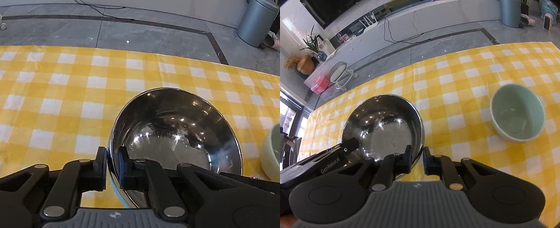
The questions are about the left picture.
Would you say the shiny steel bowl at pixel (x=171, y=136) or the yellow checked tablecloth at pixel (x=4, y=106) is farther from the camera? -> The yellow checked tablecloth.
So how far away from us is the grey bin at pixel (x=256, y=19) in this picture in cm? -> Around 119.5 centimetres.
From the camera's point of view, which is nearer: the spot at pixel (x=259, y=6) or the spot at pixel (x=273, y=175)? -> The spot at pixel (x=273, y=175).
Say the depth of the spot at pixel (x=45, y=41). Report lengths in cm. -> Around 95.5 centimetres.
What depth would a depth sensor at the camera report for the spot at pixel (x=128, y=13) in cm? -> Around 126.8 centimetres.
